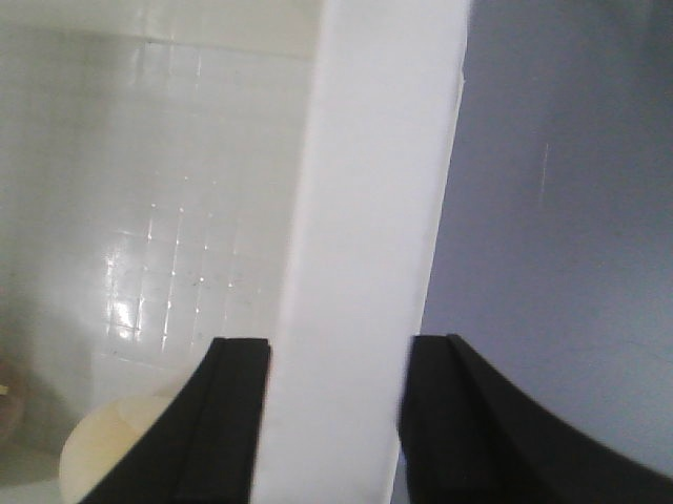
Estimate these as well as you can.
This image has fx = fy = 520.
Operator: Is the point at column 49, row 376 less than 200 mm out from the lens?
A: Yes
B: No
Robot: B
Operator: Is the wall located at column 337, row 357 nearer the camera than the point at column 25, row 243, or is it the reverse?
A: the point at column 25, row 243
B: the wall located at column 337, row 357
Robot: B
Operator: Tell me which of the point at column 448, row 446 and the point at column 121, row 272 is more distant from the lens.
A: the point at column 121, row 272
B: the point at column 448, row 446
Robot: A
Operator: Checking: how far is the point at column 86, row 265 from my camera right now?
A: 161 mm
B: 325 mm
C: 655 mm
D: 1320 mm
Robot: B
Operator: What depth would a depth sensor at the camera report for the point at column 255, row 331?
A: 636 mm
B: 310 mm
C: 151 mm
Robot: B
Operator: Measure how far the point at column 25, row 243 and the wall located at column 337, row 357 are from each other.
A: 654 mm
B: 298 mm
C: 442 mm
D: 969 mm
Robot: B
